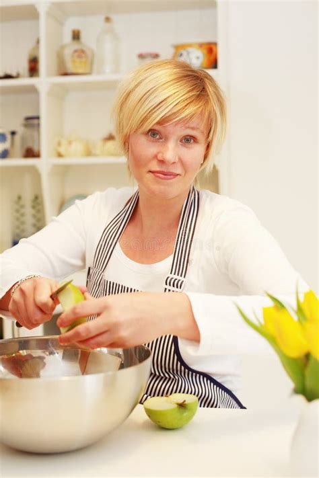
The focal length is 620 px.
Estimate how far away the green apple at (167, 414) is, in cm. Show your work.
Endpoints: (144, 411), (198, 403)
Actual size: about 8.6 cm
Size in pixels = sqrt((198 - 144)^2 + (411 - 403)^2) = 55 px
Depth = focal length * actual size / size in pixels = 620 * 8.6 / 55 = 96.9 cm
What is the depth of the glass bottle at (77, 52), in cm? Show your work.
Endpoints: (75, 28), (75, 75)
Actual size: about 23.0 cm
Size in pixels = 75 - 28 = 47 px
Depth = focal length * actual size / size in pixels = 620 * 23.0 / 47 = 303.4 cm
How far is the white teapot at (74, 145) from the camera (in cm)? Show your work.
Endpoints: (55, 146), (89, 146)
Actual size: about 17.2 cm
Size in pixels = 89 - 55 = 34 px
Depth = focal length * actual size / size in pixels = 620 * 17.2 / 34 = 313.6 cm
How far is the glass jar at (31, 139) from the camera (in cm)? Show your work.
Endpoints: (30, 116), (30, 158)
Actual size: about 21.4 cm
Size in pixels = 158 - 116 = 42 px
Depth = focal length * actual size / size in pixels = 620 * 21.4 / 42 = 315.9 cm
